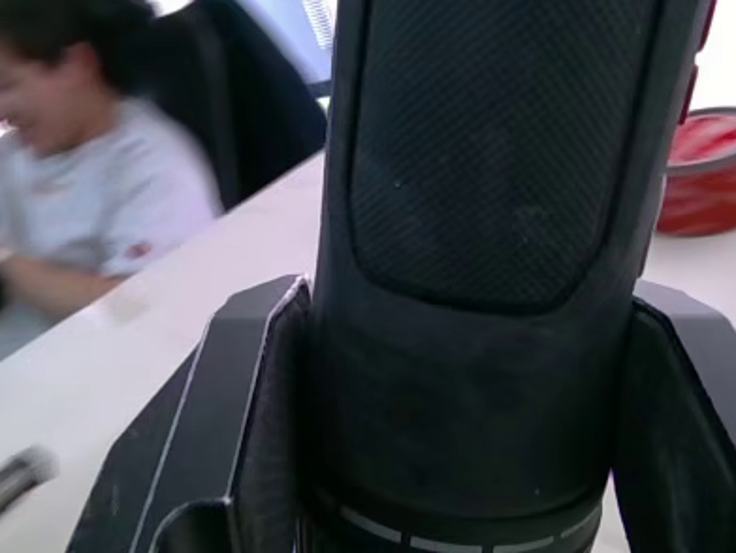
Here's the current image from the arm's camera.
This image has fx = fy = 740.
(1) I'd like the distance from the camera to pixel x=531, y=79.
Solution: about 63 mm
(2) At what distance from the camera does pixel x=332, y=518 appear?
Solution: about 84 mm
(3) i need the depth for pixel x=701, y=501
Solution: about 63 mm
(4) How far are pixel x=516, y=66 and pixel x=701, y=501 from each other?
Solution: about 41 mm
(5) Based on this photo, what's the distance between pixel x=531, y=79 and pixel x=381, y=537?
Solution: about 50 mm
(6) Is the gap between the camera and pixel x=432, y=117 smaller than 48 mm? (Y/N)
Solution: N
